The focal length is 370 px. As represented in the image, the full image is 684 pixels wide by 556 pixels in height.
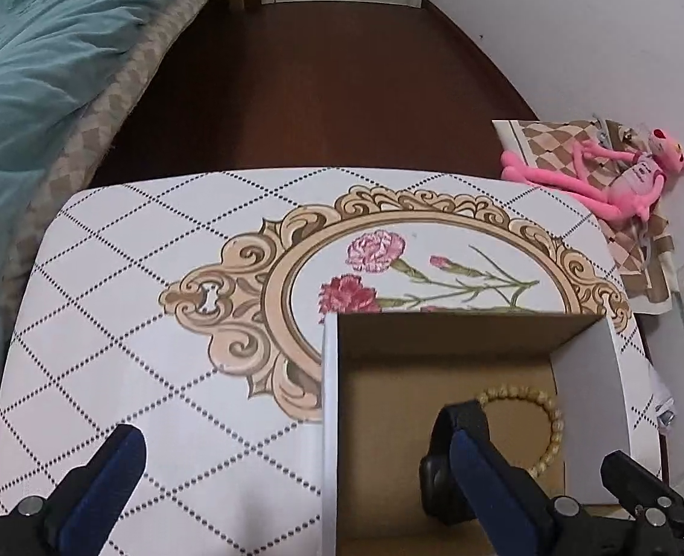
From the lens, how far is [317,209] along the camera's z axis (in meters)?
0.302

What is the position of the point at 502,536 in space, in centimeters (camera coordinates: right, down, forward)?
(4.2, 6.1, 6.8)

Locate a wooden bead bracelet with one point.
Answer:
(556, 422)

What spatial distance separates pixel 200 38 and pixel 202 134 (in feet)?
2.865

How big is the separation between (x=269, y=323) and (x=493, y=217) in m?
0.218

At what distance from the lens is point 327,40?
142.3 centimetres

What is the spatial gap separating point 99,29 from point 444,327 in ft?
1.894

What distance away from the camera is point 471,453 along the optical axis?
9.6 centimetres

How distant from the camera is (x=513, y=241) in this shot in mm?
304

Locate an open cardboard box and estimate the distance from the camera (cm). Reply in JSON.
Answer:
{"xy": [589, 392], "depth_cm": 19.7}

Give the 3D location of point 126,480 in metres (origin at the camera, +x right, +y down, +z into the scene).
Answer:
(-0.061, 0.058, 0.081)

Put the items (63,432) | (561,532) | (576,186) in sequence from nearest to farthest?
(561,532) < (63,432) < (576,186)

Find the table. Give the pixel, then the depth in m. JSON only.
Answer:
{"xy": [172, 368], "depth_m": 0.225}

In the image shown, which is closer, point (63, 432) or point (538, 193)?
point (63, 432)

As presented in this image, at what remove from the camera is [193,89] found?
1.165 metres

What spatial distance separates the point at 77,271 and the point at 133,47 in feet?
1.534

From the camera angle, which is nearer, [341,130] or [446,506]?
[446,506]

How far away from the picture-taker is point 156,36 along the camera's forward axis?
0.549 meters

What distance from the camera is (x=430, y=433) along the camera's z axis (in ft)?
0.709

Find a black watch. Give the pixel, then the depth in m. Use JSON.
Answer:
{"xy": [438, 483], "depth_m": 0.180}

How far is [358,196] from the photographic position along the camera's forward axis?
31.2 cm
